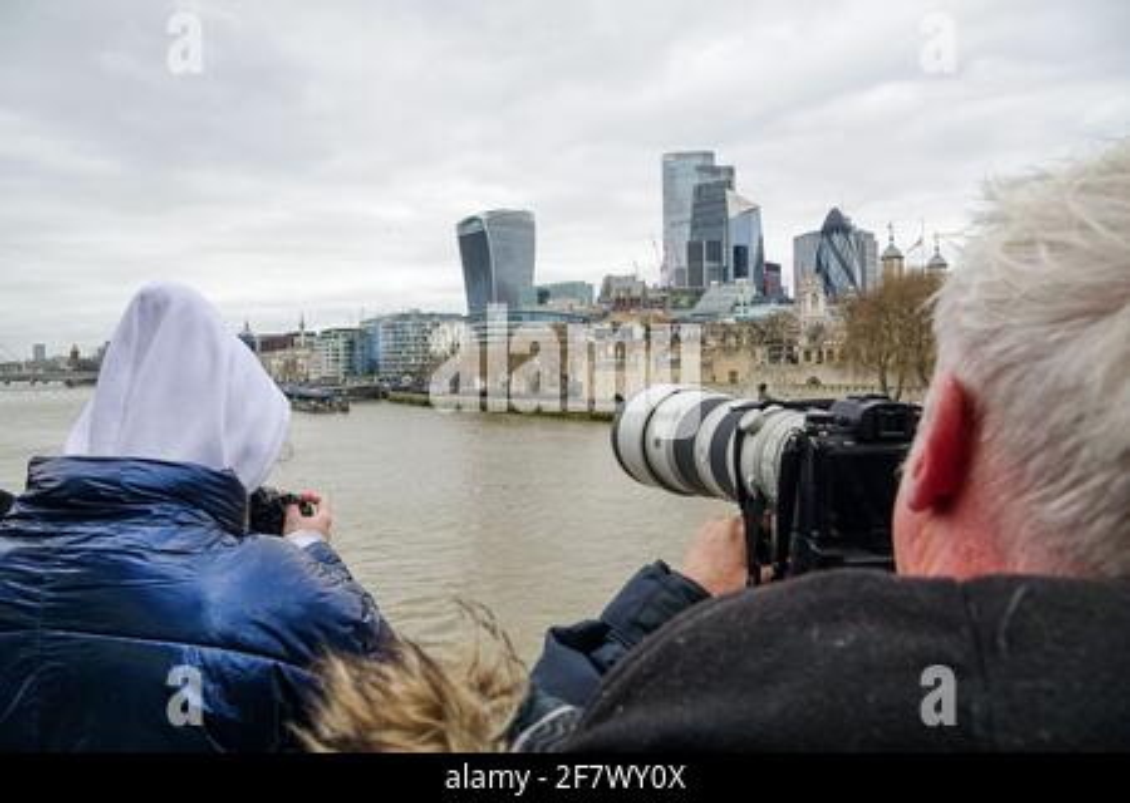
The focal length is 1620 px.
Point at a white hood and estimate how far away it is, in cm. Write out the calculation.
Location: (182, 392)
Edges: (106, 352), (282, 442)
Size in the image = sqrt((282 - 106)**2 + (442 - 352)**2) = 198 px
Real size ~ 27.0 cm
Depth = focal length * real size / size in the image = 1620 * 27.0 / 198 = 220.9 cm
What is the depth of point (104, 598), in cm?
202.2
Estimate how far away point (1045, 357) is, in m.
1.594
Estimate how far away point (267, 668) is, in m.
2.003
